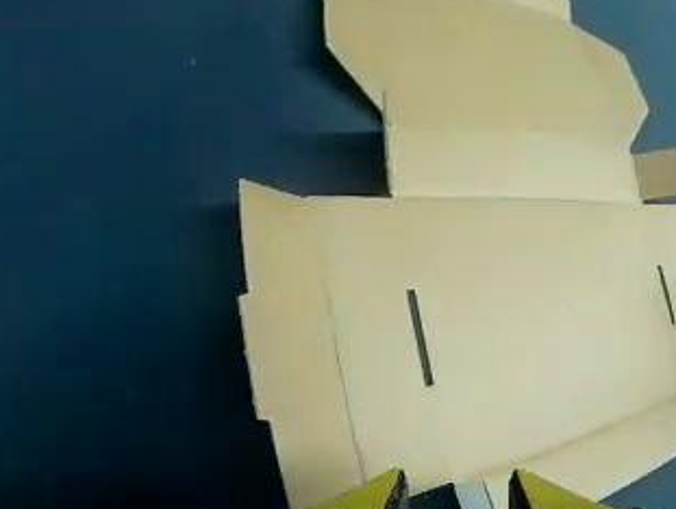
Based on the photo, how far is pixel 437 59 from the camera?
0.263m

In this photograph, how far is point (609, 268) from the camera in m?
0.250

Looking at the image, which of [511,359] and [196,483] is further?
[511,359]

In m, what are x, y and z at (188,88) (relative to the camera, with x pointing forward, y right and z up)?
(0.218, -0.081, 0.085)

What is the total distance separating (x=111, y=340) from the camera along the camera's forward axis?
0.175 meters

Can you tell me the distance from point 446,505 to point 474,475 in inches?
0.79

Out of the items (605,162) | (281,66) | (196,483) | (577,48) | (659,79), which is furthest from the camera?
(659,79)

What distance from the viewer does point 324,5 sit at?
0.236m

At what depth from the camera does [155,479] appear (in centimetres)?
16.1

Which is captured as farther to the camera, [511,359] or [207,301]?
[511,359]

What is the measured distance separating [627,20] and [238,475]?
20.25 inches

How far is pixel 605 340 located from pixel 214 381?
214 mm

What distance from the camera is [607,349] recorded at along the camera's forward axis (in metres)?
0.230

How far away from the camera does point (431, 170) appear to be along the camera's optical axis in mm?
236

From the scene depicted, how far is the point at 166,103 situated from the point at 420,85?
0.140 meters

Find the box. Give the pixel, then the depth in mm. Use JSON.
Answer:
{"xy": [483, 301], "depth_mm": 220}

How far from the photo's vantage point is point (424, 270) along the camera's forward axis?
0.714 ft

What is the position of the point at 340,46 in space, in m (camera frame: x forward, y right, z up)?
(0.233, -0.004, 0.113)
